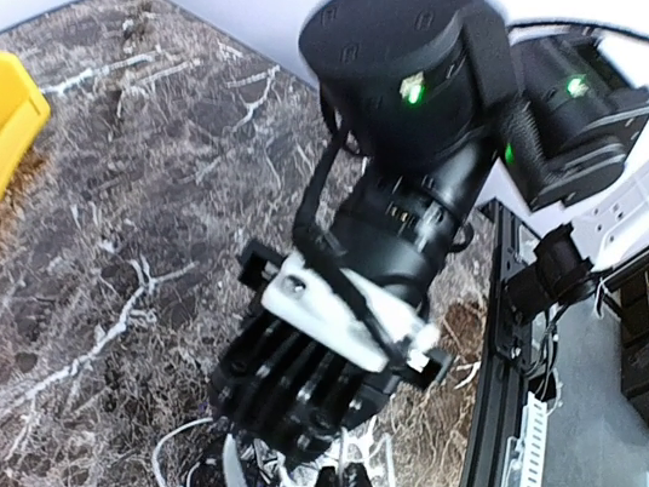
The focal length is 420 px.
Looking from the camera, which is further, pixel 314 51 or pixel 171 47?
pixel 171 47

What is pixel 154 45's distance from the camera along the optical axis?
1.550 feet

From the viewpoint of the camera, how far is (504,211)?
657 mm

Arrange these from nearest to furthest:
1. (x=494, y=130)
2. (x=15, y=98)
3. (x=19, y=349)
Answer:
(x=494, y=130), (x=19, y=349), (x=15, y=98)

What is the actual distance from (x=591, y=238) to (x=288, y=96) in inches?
16.45

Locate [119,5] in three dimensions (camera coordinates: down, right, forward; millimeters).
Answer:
(-349, -299, 488)

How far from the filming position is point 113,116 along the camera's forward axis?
0.379 meters

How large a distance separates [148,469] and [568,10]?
681 millimetres

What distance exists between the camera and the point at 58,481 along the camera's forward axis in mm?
197

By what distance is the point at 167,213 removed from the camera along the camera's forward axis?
1.152 ft

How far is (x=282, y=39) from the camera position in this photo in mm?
616

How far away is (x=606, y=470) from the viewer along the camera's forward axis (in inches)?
17.08

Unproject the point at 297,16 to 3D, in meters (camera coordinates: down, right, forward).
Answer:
(-0.354, -0.044, 0.583)

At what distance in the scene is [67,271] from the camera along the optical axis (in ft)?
0.908

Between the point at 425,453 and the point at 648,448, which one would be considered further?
the point at 648,448

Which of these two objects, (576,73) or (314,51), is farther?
(576,73)

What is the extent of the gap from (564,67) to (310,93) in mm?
442

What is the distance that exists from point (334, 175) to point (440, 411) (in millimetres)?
289

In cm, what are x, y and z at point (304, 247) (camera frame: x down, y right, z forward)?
(0.1, -0.7, 13.7)

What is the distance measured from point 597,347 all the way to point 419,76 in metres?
0.675

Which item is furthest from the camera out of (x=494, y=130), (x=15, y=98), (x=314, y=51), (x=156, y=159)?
(x=156, y=159)

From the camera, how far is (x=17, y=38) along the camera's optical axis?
1.210 feet

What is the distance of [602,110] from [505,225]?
1.681ft
